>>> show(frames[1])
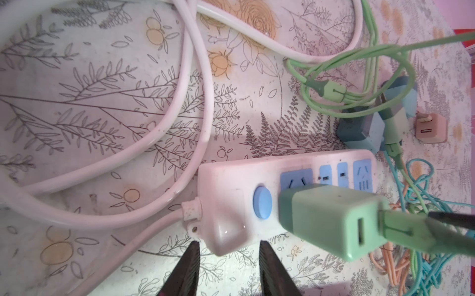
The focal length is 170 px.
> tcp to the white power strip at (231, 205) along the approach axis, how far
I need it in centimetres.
1.0cm
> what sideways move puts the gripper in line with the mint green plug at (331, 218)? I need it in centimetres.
right 4.8cm
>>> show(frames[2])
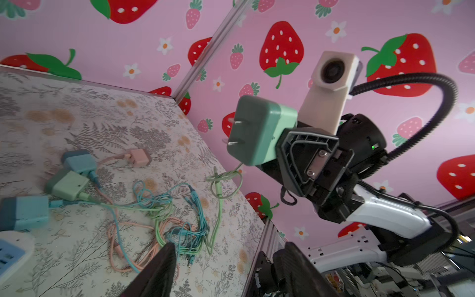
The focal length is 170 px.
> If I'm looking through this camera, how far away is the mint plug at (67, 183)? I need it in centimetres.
28.9cm
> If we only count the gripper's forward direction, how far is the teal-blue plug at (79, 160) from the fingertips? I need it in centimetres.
22.5cm
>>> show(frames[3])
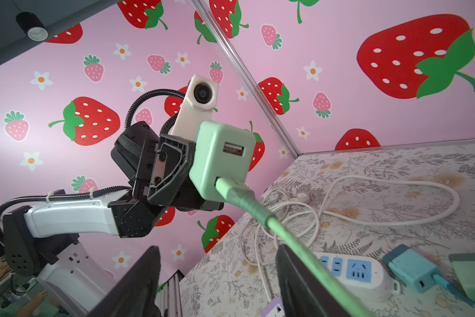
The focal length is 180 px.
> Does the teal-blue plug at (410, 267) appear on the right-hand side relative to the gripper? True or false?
true
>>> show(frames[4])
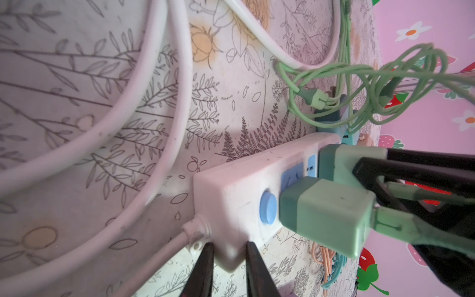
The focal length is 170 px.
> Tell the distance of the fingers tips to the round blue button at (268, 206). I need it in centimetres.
3.0cm
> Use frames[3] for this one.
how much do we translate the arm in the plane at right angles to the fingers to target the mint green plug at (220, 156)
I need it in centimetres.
right 0.1cm, then up 4.1cm
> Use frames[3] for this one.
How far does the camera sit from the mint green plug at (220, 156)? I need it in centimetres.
10.5cm
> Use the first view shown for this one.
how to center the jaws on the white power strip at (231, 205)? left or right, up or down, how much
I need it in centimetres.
left 0.0cm, then up 2.1cm
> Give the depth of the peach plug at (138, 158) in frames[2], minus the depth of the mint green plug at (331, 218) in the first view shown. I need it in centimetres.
34.9cm
